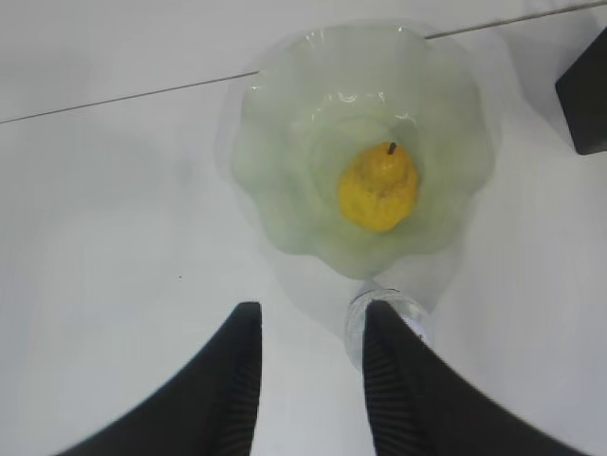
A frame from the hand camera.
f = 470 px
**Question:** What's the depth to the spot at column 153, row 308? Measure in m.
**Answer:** That's 0.438 m.

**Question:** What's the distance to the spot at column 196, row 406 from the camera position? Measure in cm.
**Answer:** Around 7.4 cm.

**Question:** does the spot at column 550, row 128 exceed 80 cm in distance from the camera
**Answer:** no

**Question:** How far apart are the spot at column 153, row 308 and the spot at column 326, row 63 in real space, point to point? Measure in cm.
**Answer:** 27.7 cm or so.

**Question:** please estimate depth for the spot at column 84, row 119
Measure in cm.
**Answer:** It's roughly 48.1 cm from the lens.

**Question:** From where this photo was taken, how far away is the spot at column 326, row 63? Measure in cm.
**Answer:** Roughly 42.5 cm.

